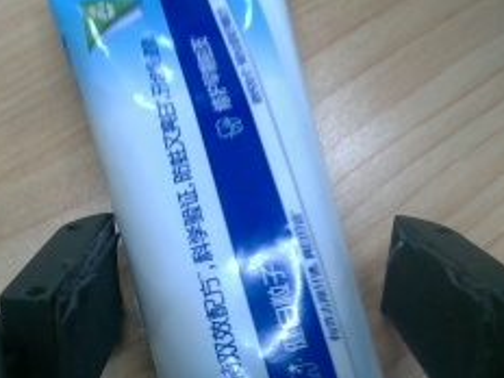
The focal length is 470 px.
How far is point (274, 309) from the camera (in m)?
0.083
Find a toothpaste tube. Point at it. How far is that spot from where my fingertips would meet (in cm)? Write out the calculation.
Where the fingertips would meet: pixel (266, 283), depth: about 11.2 cm
Toothpaste tube: pixel (183, 59), depth: about 9.0 cm
Forward = object depth - fingertip depth = 9.0 - 11.2 = -2.2 cm
Right of the fingertips: about -1.8 cm
Down from the fingertips: about -4.4 cm
Straight-line distance = sqrt(forward^2 + right^2 + down^2) = sqrt((-2.2)^2 + (-1.8)^2 + (-4.4)^2) = 5.2 cm
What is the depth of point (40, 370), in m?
0.069
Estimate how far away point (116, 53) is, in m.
0.092
